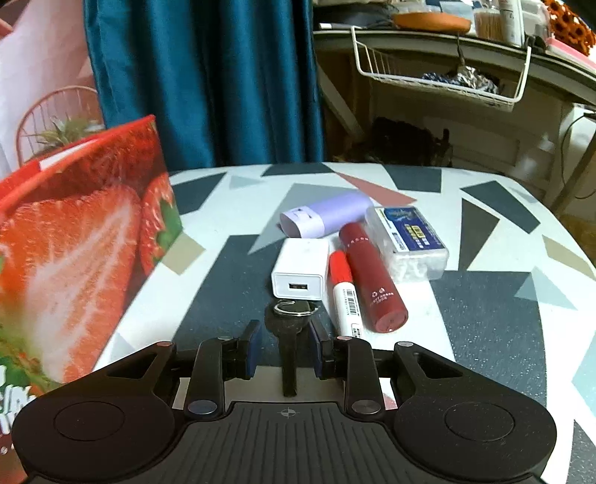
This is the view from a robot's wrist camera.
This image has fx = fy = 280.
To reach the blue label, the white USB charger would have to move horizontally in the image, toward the right.
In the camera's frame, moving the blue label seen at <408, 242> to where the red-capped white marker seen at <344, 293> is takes 0.055 m left, 0.035 m down and 0.018 m back.
